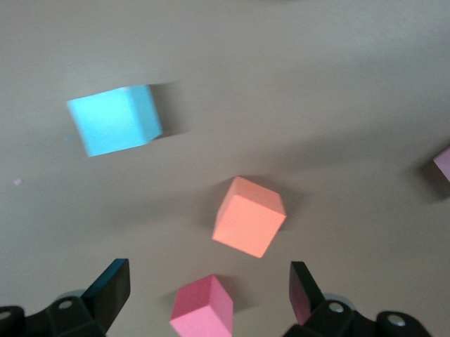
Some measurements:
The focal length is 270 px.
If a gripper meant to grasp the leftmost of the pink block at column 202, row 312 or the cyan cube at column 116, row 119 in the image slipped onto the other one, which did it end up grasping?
the pink block
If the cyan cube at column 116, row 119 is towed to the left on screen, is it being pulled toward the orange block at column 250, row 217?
no
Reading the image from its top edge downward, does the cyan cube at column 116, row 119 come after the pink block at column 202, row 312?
no
